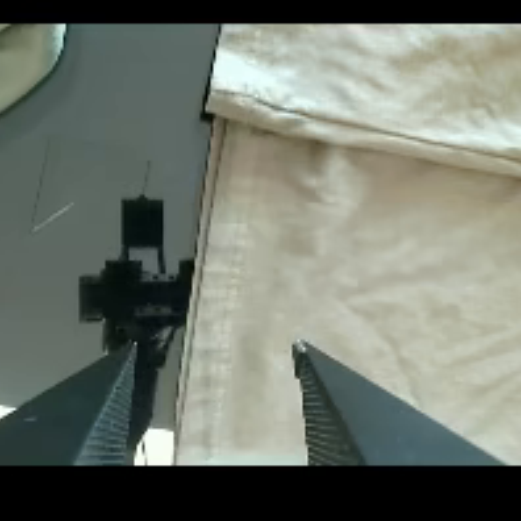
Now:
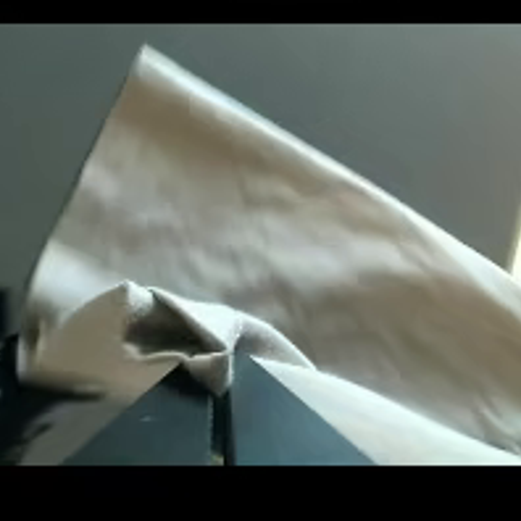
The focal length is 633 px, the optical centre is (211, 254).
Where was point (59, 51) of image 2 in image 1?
out of view
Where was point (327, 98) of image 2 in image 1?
out of view
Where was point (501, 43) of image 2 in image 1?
out of view
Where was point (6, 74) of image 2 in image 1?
out of view
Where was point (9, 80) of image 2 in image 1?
out of view
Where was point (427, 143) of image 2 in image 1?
out of view
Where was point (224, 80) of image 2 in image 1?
out of view
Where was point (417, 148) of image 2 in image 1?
out of view
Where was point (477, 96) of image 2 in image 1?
out of view
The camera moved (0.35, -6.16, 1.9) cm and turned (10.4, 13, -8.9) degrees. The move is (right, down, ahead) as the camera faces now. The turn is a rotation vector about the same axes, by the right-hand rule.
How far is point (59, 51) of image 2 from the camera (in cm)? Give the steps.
Same point in image 1: out of view, so can't triangulate
Estimated depth ≈ 32.8 cm
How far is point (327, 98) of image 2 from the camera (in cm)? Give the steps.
Same point in image 1: out of view, so can't triangulate
Estimated depth ≈ 37.8 cm
